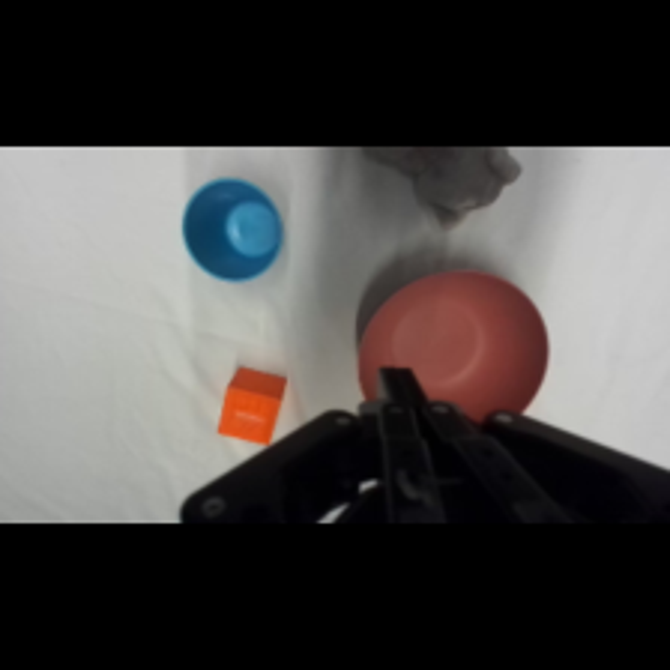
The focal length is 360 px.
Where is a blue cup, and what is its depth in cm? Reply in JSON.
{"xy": [234, 228], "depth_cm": 35.7}
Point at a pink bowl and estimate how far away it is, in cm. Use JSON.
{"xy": [456, 345], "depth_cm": 38.9}
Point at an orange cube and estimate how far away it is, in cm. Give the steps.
Position in the image: (252, 405)
Endpoints: (243, 437), (259, 373)
Size in the image = sqrt((259 - 243)^2 + (437 - 373)^2) = 66 px
Physical size ≈ 6.7 cm
Depth = focal length * physical size / size in the image = 360 * 6.7 / 66 = 36.5 cm
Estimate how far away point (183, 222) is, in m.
0.299
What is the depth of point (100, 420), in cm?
42.3
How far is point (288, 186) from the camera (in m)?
0.347
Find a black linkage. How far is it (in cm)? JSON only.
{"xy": [396, 456], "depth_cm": 9.1}
